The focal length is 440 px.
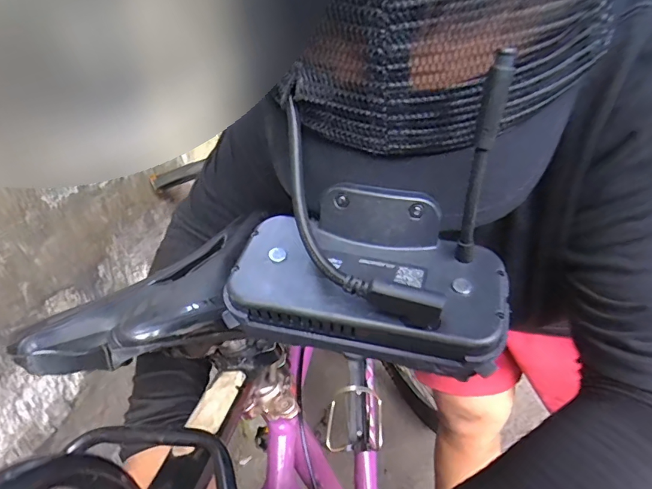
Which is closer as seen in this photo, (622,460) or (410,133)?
(410,133)

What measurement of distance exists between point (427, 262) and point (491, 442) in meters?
0.688

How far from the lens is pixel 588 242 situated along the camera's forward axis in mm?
269

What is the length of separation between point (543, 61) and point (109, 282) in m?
0.629

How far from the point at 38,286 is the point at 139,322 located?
0.353 metres

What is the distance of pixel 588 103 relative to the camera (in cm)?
25.0

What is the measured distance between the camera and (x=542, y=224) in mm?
302

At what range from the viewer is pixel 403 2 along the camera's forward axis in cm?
13.2

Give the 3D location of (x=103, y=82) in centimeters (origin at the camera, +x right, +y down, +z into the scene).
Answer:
(-32.0, -23.5, 67.1)

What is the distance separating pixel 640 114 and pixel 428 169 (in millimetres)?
155

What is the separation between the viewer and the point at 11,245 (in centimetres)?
46.0

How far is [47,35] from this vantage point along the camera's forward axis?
0.601m

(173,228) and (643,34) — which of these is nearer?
(643,34)

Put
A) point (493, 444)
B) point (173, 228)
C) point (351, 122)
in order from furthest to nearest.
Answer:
1. point (493, 444)
2. point (173, 228)
3. point (351, 122)

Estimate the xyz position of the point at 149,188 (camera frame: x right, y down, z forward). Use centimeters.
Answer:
(-31.1, -9.8, 80.9)

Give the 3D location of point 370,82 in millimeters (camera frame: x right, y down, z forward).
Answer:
(16, -56, 151)

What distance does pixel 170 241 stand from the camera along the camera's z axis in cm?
46.2

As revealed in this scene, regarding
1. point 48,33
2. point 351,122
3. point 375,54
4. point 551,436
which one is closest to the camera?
point 375,54

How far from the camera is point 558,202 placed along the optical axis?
282mm

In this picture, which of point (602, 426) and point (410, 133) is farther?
point (602, 426)

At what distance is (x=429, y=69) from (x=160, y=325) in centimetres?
16.7

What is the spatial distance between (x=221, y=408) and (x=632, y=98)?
12.73 inches

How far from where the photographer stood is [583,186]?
0.863ft
